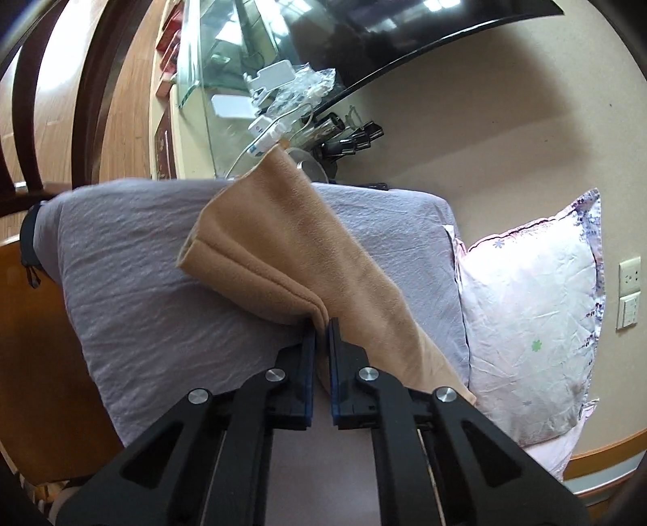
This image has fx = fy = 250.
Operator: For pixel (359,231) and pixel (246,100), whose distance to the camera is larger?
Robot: Pixel (246,100).
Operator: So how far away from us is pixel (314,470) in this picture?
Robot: Approx. 4.2 in.
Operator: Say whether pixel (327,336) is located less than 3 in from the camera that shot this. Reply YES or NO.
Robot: NO.
